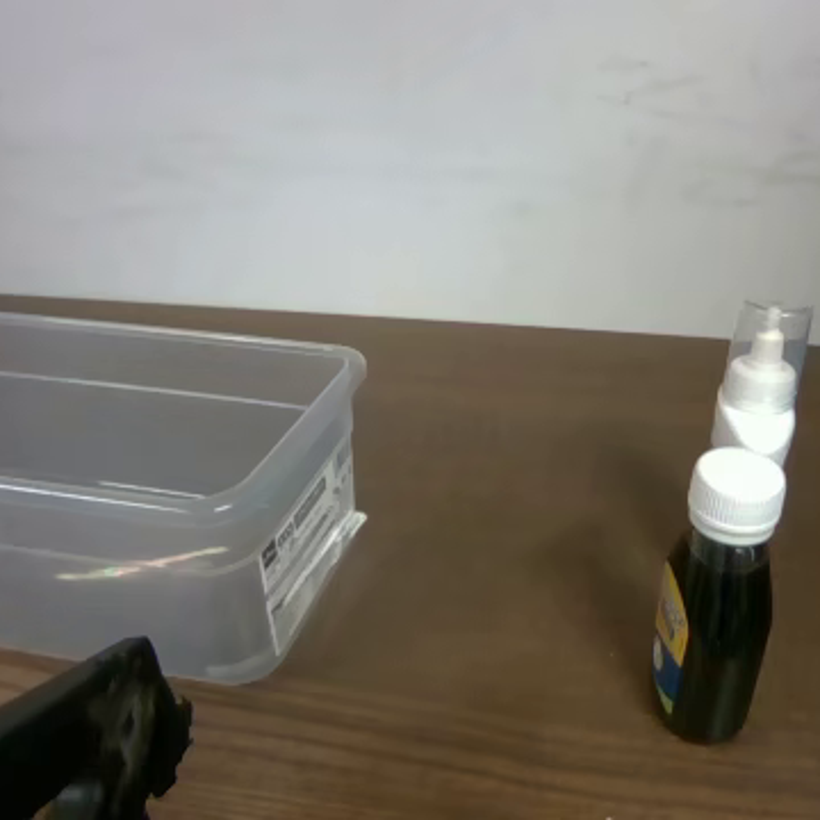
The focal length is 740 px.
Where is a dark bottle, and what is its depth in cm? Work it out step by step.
Pixel: (714, 613)
Edges: (660, 587), (771, 603)
Apparent size = √((771 − 660)² + (603 − 587)²) = 112 px
True size ≈ 3.8 cm
Distance = focal length × true size / apparent size = 740 × 3.8 / 112 = 25.1 cm
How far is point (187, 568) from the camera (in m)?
0.26
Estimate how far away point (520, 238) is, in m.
0.61
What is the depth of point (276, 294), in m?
0.66
